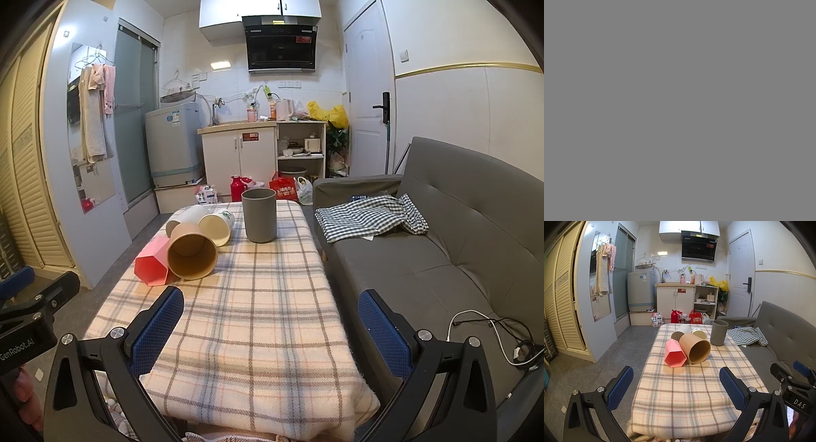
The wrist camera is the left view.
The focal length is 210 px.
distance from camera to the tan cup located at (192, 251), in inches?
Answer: 15.3 in, roughly.
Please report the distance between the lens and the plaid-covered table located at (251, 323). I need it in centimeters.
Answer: Depth: 26.3 cm.
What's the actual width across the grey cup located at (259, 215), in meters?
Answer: That'd be about 0.069 m.
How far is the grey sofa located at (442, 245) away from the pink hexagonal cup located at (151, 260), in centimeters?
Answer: About 100.7 cm.
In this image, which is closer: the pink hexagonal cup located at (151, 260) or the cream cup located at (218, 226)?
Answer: The pink hexagonal cup is nearer.
